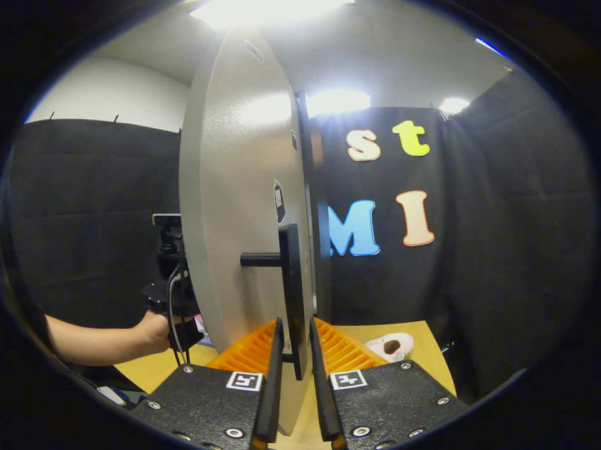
By my estimate, the surface at 347,237 is 93.7 centimetres from the camera.
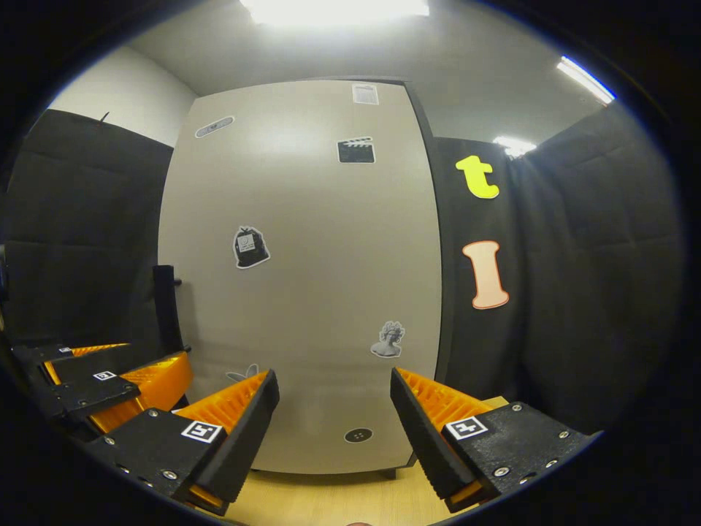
By my estimate, the surface at 328,277 is 23.3 centimetres from the camera.
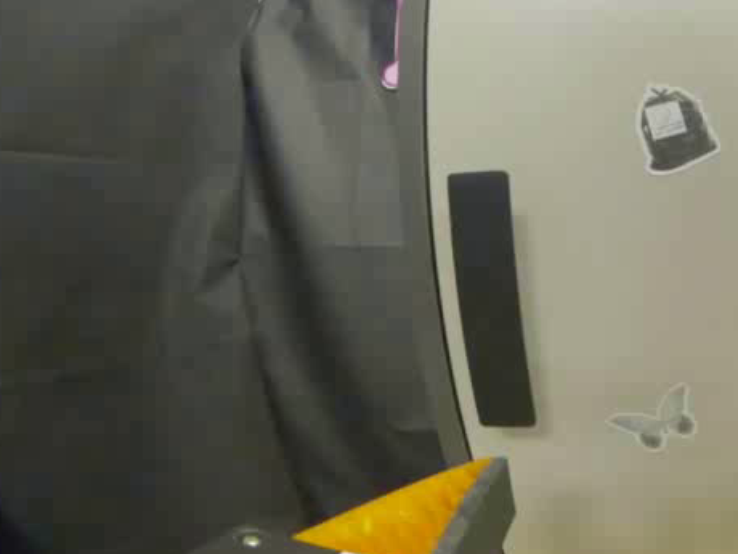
By my estimate, the tall pale cabinet door at 714,209 is 21.7 centimetres from the camera.
